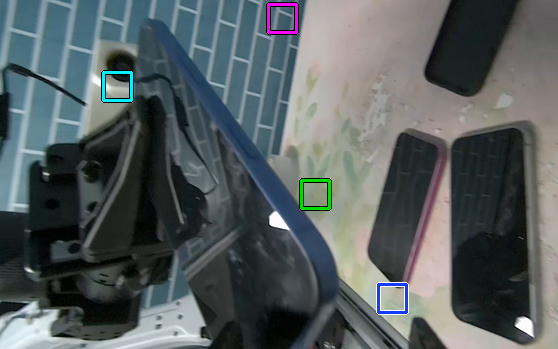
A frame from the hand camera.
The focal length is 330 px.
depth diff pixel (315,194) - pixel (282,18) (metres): -0.197
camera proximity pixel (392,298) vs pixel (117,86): pixel (117,86)
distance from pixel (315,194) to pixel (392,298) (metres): 0.223
